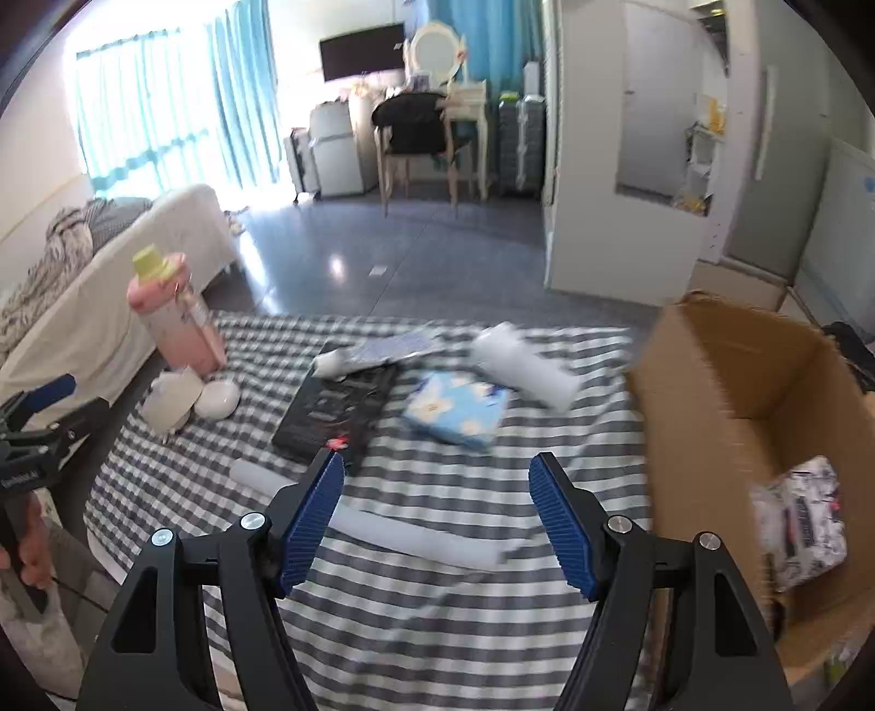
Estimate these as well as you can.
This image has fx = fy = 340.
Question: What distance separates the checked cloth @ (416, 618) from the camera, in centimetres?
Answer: 16.8 centimetres.

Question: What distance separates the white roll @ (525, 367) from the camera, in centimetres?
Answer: 27.3 centimetres.

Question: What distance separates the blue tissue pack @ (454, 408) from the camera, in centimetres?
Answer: 26.4 centimetres.

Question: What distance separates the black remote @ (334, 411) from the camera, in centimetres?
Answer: 26.8 centimetres.

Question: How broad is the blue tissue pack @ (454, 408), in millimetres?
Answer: 75 millimetres.

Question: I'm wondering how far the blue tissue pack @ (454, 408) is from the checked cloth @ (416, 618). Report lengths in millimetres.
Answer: 160 millimetres.

